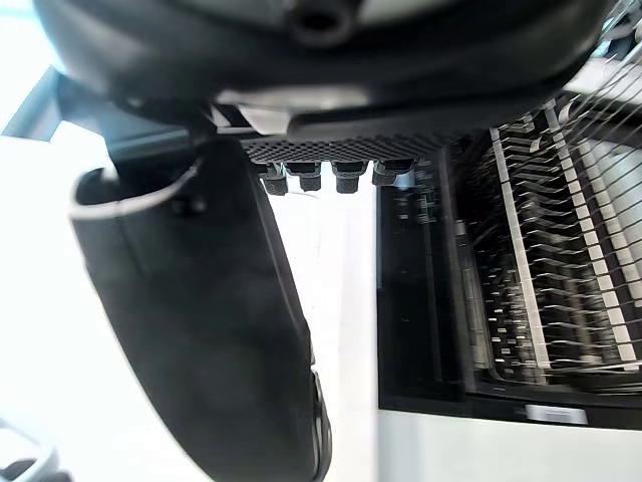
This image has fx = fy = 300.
Camera-to-rack near (547,261) range?
40.6 centimeters

Out of the point at (420,422) and the point at (219,378), which one is the farther away?
the point at (420,422)

Report the depth value at the point at (341,266).
32.7 centimeters

